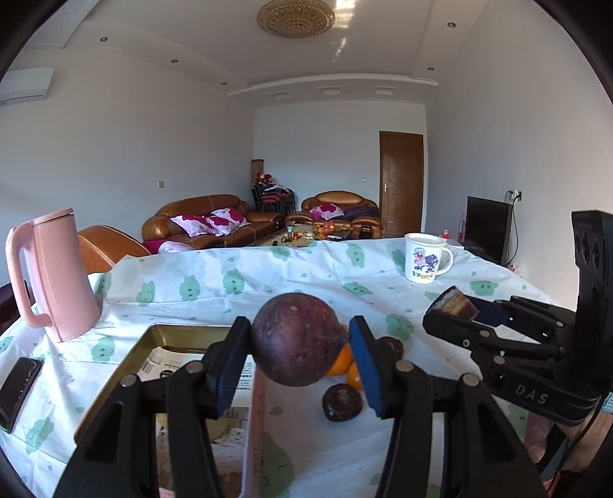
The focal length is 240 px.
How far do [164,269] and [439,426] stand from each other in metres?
0.529

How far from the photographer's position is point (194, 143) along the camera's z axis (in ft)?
9.723

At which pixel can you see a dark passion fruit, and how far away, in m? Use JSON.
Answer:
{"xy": [342, 402], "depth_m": 0.182}

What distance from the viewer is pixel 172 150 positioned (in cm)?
257.6

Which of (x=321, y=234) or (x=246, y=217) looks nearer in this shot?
(x=321, y=234)

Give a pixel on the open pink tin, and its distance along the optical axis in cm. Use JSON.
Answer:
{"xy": [180, 333], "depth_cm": 26.2}

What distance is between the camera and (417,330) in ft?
1.005

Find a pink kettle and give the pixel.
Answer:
[54, 276]

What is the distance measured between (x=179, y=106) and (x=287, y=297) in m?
3.690

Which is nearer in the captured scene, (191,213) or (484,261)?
(484,261)

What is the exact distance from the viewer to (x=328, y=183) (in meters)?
4.387

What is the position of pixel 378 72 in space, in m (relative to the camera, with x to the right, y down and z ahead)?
(1.270, -3.063, 2.700)

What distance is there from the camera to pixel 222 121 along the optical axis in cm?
347.1

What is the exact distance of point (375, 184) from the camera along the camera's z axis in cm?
416.0

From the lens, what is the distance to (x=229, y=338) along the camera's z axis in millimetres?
96

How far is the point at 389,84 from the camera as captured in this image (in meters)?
2.897

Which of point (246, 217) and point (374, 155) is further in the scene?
point (374, 155)

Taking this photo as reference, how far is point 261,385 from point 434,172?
4375 mm

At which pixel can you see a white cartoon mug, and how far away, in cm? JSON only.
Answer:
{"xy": [423, 262], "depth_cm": 45.7}

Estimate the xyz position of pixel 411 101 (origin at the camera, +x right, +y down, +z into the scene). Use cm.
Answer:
(217.9, -315.3, 340.7)

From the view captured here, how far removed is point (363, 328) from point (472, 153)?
114.95 inches

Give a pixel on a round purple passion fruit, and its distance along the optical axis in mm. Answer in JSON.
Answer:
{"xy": [297, 337], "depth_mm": 100}

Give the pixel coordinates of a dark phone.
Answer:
[19, 387]
